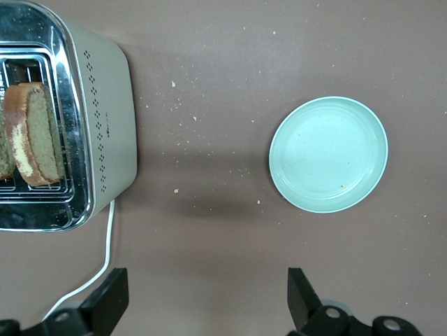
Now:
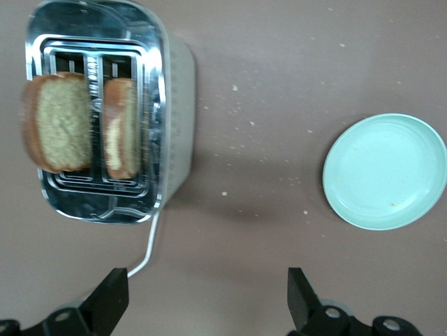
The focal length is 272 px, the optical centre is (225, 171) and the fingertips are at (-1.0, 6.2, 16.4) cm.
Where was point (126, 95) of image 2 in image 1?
[30, 99]
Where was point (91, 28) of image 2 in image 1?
out of view
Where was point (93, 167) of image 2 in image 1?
[14, 176]
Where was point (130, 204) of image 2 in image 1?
[60, 210]
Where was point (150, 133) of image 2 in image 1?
[68, 136]
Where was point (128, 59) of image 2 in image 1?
[37, 63]
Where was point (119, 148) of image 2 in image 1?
[27, 153]
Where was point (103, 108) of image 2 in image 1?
[5, 114]
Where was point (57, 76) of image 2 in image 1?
out of view
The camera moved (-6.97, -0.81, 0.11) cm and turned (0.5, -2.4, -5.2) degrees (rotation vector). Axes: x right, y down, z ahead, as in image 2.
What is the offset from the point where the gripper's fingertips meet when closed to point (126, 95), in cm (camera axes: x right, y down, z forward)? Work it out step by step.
Match in image 1: (30, 99)
Lens distortion: small
Without the rotation = (30, 99) rotated by (-0.5, 2.4, 5.2) degrees = (54, 87)
Shift in x = 54 − 126 = -72 px
Pixels from centre = 54 − 225 = -171 px
Depth = (focal length × move right − pixels from centre × move ahead) / shift = (272 × (-6.97) − (-171) × 0.11) / (-72) = (-1895.84 − (-18.81)) / (-72) = -1877.03 / (-72) = 26.1 cm
Right of the camera ≈ -9.7 cm
Down from the camera ≈ -7.3 cm
From the fingertips = (right, down, depth) − fingertips = (-9.7, -7.3, 26.1) − (-1.0, 6.2, 16.4) = (-8.7, -13.5, 9.7) cm
Between the fingers? no
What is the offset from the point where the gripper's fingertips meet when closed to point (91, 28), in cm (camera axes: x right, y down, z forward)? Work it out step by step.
Match in image 1: out of view, so can't triangulate
Estimated depth ≈ 27.2 cm
Right of the camera ≈ -13.7 cm
Down from the camera ≈ -14.4 cm
From the fingertips = (right, down, depth) − fingertips = (-13.7, -14.4, 27.2) − (-1.0, 6.2, 16.4) = (-12.7, -20.6, 10.8) cm
Between the fingers? no
